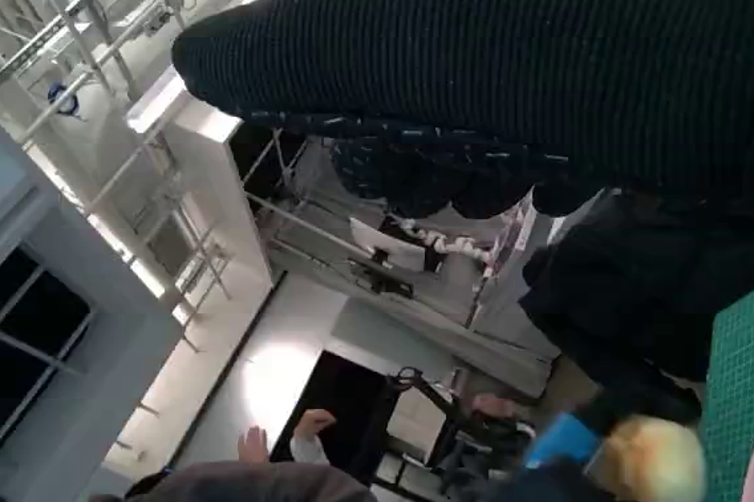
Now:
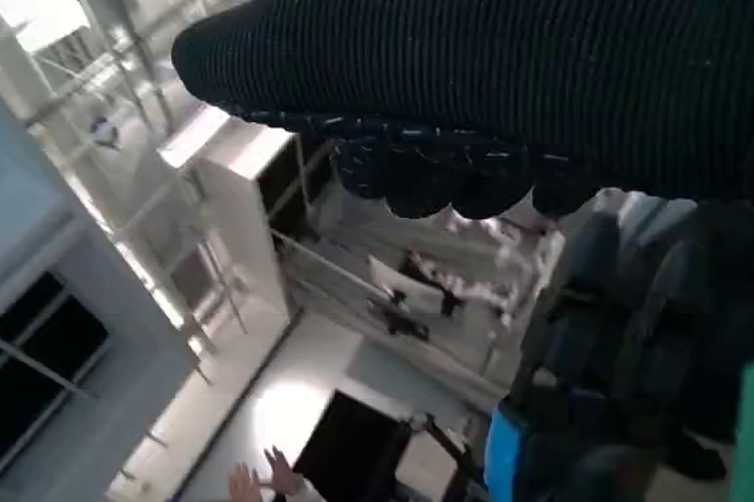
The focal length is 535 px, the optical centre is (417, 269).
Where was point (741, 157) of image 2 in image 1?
on the gripper
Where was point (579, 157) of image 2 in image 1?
on the gripper
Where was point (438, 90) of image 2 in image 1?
on the gripper
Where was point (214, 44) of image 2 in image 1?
on the gripper
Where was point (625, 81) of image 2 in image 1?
on the gripper
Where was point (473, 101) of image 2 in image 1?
on the gripper
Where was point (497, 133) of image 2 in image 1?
on the gripper
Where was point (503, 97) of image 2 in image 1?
on the gripper
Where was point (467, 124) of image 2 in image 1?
on the gripper
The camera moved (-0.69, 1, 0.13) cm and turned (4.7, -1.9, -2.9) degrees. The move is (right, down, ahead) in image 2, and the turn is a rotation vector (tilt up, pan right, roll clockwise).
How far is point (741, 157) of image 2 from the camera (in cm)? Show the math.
Same point in image 1: it moves with the camera, so can't triangulate
Depth by eye ≈ 5.5 cm
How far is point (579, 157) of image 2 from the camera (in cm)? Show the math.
Same point in image 1: it moves with the camera, so can't triangulate
Depth by eye ≈ 6.2 cm
